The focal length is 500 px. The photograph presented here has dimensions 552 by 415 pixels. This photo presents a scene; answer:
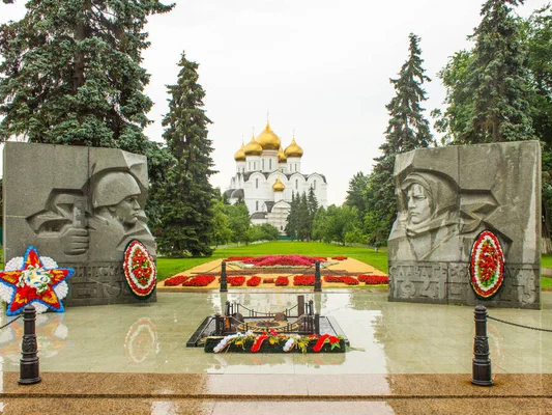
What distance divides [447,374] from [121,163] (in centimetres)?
963

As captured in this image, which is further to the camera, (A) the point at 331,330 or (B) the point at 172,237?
(B) the point at 172,237

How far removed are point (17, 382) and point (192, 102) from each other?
99.9 feet

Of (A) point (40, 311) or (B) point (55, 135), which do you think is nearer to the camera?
(A) point (40, 311)

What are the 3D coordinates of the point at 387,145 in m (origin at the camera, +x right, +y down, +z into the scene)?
(7.76, -4.27, 35.01)

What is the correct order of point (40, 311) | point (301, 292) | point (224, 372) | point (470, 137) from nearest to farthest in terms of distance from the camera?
point (224, 372) → point (40, 311) → point (301, 292) → point (470, 137)

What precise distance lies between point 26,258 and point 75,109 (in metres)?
6.98

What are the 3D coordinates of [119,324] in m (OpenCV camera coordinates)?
(-3.28, 2.45, 10.52)

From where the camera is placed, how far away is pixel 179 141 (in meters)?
35.0

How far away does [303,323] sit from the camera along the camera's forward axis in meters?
9.04

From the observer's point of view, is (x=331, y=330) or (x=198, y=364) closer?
(x=198, y=364)

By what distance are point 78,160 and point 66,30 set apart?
7215 millimetres

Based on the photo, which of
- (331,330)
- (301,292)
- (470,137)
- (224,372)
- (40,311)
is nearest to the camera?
(224,372)

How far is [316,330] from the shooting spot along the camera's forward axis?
883cm

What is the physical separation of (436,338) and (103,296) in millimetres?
8442

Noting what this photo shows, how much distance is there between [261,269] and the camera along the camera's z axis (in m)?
23.8

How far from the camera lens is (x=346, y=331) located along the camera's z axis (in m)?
9.69

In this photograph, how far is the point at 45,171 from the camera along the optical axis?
1243 cm

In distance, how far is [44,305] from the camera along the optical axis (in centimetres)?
1177

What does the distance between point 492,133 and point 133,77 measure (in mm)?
20007

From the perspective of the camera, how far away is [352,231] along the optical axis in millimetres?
59471

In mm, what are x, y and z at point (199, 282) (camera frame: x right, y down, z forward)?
(-2642, 2587, 17294)

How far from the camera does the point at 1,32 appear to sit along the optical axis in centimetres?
1841
